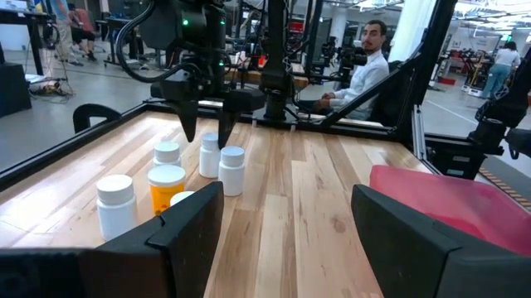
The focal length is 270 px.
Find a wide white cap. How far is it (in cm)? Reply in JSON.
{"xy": [233, 152], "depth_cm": 40.8}
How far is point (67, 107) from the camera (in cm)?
317.6
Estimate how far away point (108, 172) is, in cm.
44.5
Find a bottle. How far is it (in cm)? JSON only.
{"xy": [117, 199], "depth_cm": 28.9}
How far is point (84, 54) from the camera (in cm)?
424.7
